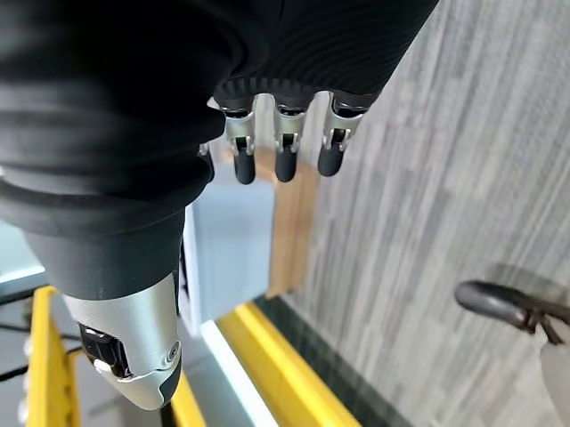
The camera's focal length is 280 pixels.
**Estimate how far from the lens pixel (334,286) is. In inches, please. No need to be exact.**
35

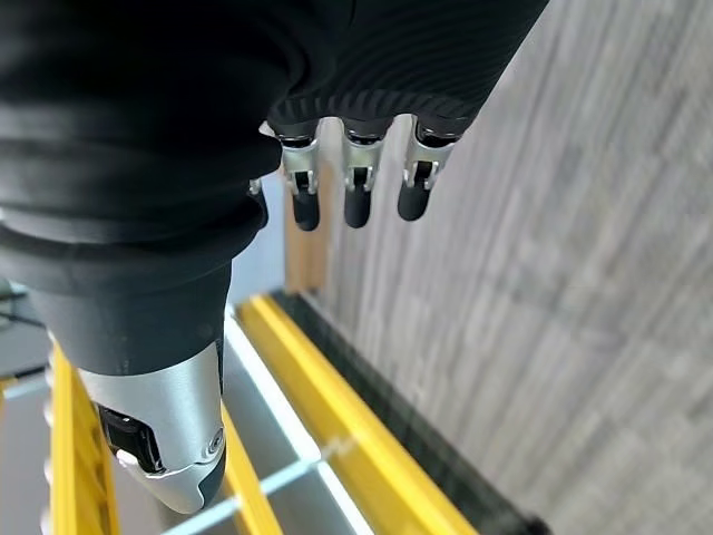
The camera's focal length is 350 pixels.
**Estimate how far from the lens pixel (420,326) is. In inches, please. No need to be exact.**
36

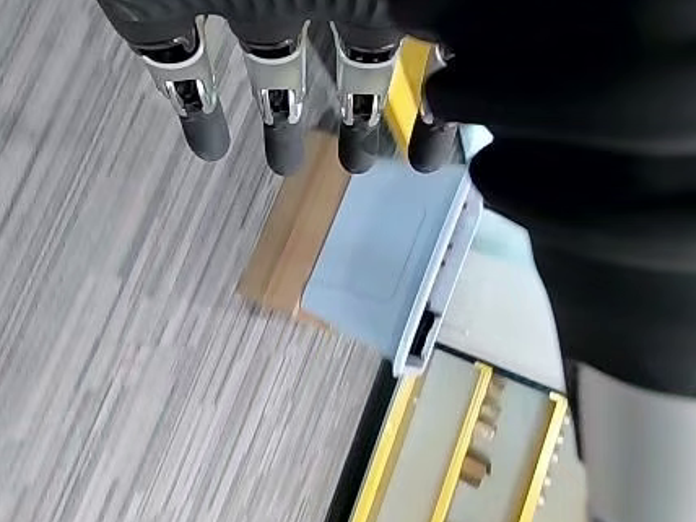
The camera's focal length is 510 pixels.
**Estimate how far from the lens pixel (113,148) is. In inches, please. No need to be exact.**
29

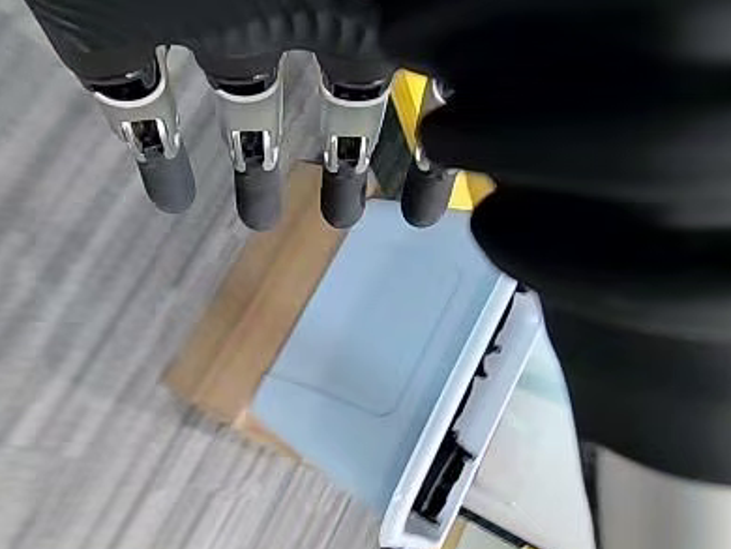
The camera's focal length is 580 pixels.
**Estimate how far from the lens pixel (147,345) is. In inches, please. No need to be exact.**
30

